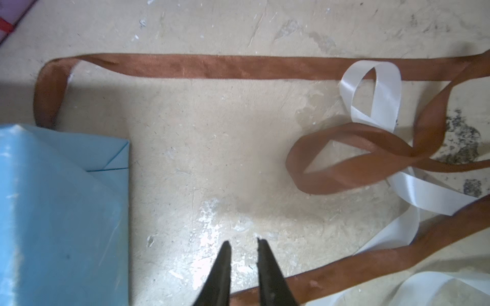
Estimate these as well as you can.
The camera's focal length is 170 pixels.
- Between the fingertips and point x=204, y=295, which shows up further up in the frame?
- The fingertips.
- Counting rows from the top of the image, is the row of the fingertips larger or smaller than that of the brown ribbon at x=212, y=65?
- Larger.
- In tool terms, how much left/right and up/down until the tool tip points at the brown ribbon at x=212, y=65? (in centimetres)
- Left: 3.1 centimeters, up: 8.4 centimeters.
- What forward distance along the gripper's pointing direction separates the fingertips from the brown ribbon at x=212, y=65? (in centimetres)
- 11.7 centimeters.
